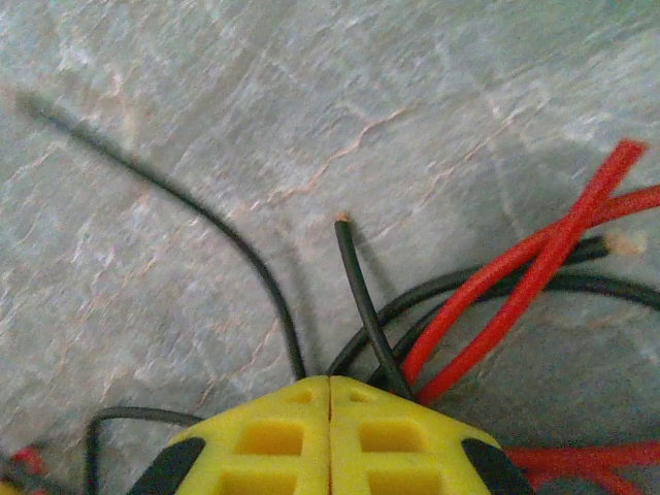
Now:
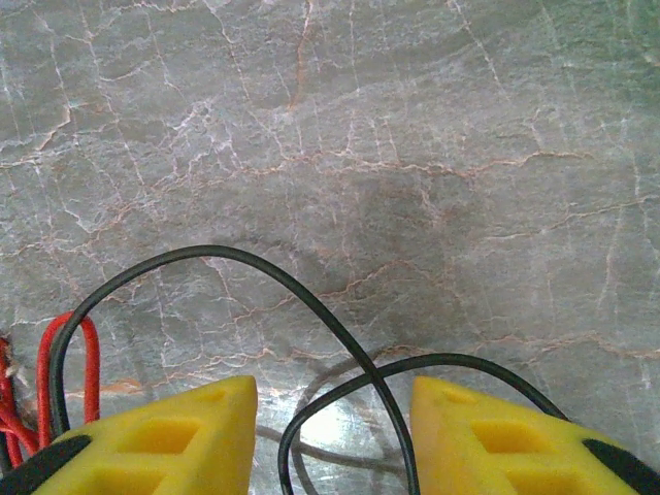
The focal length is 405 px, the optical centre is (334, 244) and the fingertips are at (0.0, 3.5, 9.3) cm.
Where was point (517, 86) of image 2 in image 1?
[314, 72]
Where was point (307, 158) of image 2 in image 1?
[171, 239]
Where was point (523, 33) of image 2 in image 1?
[295, 19]
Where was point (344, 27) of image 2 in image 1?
[153, 105]
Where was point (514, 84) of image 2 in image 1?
[310, 71]
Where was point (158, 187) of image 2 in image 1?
[78, 319]
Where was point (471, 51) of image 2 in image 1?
[259, 64]
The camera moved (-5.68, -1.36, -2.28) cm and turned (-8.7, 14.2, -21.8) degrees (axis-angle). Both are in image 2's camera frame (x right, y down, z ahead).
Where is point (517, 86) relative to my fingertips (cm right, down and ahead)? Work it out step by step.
In image 1: (314, 72)
Lens distortion: small
With the camera's turn undone = (314, 72) rotated by (8.7, -14.2, 21.8) degrees = (293, -25)
Disparity in x = 293 - 517 = -224 px
Pixels from centre = 293 - 334 = -41 px
Depth = (focal length * move right - pixels from centre * move ahead) / disparity = (405 * (-5.68) - (-41) * (-2.28)) / (-224) = (-2300.4 - 93.48) / (-224) = -2393.88 / (-224) = 10.7 cm
Right of the camera = (x - centre x) * depth / focal length = (517 - 334) * 10.7 / 405 = 4.8 cm
Down from the camera = (y - centre y) * depth / focal length = (86 - 244) * 10.7 / 405 = -4.2 cm
From the fingertips = (right, down, depth) - fingertips = (4.8, -4.2, 10.7) - (0.0, 3.5, 9.3) = (4.8, -7.7, 1.4) cm
If I closed now, would that point be between the fingertips? no
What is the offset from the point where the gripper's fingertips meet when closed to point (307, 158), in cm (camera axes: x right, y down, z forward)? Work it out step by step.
In image 1: (171, 239)
Lens distortion: small
With the camera's turn undone = (171, 239) rotated by (8.7, -14.2, 21.8) degrees = (64, 80)
Disparity in x = 64 - 307 = -243 px
Pixels from centre = 64 - 334 = -270 px
Depth = (focal length * move right - pixels from centre * move ahead) / disparity = (405 * (-5.68) - (-270) * (-2.28)) / (-243) = (-2300.4 - 615.6) / (-243) = -2916 / (-243) = 12.0 cm
Right of the camera = (x - centre x) * depth / focal length = (307 - 334) * 12.0 / 405 = -0.8 cm
Down from the camera = (y - centre y) * depth / focal length = (158 - 244) * 12.0 / 405 = -2.5 cm
From the fingertips = (right, down, depth) - fingertips = (-0.8, -2.5, 12.0) - (0.0, 3.5, 9.3) = (-0.8, -6.0, 2.7) cm
If I closed now, would that point be between the fingertips? no
